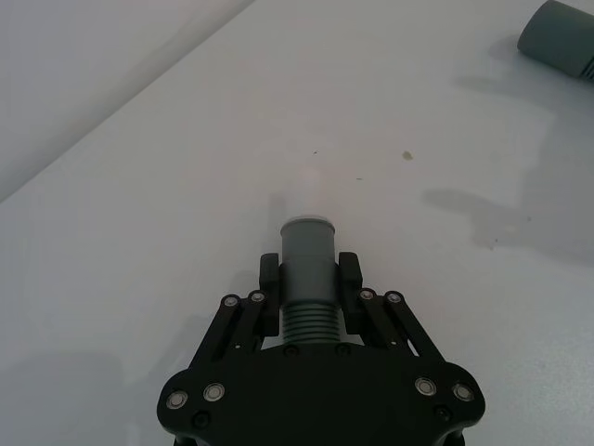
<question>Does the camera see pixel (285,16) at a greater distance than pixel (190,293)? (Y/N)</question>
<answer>Y.</answer>
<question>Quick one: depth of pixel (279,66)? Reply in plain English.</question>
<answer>The z-distance from the camera to pixel (279,66) is 22.9 cm.</answer>
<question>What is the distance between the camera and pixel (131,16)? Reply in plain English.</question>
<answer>Pixel (131,16) is at a depth of 24.0 cm.</answer>
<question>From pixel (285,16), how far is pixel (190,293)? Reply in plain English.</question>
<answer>Measured point to point, pixel (285,16) and pixel (190,293) are 20.4 cm apart.</answer>
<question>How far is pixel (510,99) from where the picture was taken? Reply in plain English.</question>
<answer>The camera sees pixel (510,99) at a depth of 22.3 cm.</answer>
